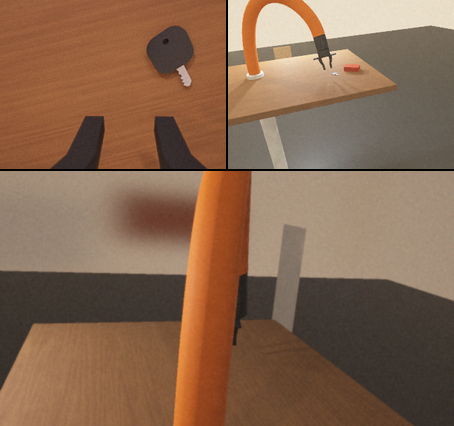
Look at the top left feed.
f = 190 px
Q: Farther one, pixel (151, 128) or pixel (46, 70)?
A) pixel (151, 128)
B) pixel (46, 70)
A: A
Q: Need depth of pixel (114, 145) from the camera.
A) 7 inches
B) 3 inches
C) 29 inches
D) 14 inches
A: A
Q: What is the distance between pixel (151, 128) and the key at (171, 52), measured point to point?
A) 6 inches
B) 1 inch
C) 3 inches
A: C
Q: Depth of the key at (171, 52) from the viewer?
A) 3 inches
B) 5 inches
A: B
